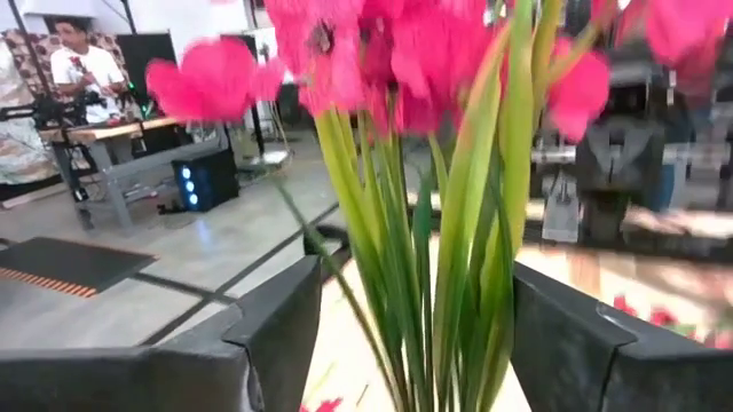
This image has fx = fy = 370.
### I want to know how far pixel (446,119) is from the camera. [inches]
3.5 in.

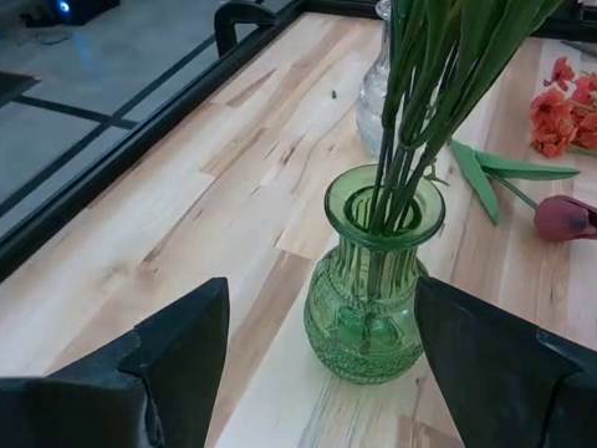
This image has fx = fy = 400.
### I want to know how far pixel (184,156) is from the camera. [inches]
16.8 in.

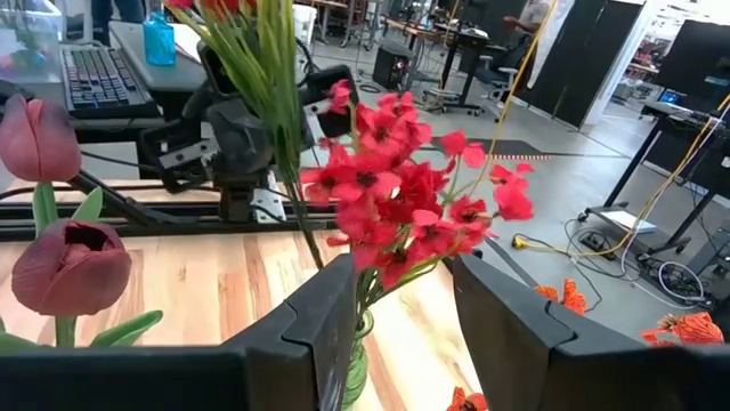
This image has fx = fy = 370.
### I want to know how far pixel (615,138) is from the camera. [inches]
202.4 in.

